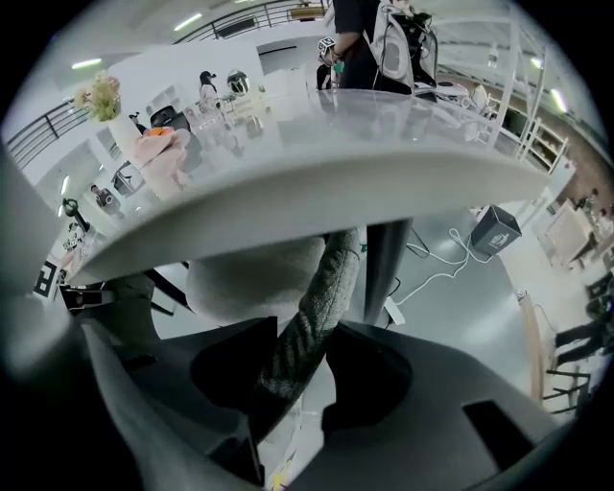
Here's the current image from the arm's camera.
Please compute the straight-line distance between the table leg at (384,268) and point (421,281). 72 centimeters
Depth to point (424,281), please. 63 centimeters
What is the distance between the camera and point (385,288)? 19 centimeters
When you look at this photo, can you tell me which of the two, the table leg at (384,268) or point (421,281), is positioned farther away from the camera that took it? Point (421,281)
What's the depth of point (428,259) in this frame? 69 centimeters
